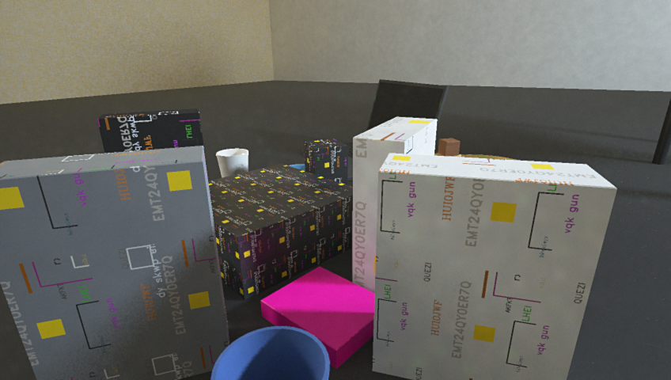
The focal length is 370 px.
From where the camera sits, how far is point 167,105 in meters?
2.45

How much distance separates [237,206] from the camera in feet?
1.75

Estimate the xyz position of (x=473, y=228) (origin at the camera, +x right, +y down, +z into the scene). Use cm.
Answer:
(10.8, 3.0, 28.8)

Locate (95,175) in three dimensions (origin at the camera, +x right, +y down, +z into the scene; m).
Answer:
(-0.182, -0.011, 0.278)

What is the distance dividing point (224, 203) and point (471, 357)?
383 mm

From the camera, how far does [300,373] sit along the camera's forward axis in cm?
28.9

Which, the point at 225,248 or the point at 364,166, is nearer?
the point at 364,166

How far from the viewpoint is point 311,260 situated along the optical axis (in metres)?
0.54

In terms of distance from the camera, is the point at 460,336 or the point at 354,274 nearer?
the point at 460,336

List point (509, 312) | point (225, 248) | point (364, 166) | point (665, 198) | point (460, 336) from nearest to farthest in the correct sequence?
point (509, 312)
point (460, 336)
point (364, 166)
point (225, 248)
point (665, 198)

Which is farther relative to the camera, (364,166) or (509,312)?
(364,166)

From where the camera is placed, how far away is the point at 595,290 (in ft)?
1.59

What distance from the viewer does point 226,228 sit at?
0.46 metres

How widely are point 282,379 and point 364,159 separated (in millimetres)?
239

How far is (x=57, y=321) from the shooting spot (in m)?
0.30

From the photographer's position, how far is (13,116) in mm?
2051

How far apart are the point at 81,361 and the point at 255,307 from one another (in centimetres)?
18.5

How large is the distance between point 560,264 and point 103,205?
355 millimetres

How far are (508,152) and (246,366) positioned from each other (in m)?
1.12

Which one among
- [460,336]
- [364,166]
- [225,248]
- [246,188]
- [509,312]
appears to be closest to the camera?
[509,312]

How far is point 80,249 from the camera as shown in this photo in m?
0.29

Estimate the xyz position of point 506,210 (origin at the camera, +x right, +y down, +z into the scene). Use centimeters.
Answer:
(12.8, 1.5, 27.6)

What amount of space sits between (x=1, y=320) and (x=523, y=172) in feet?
1.96
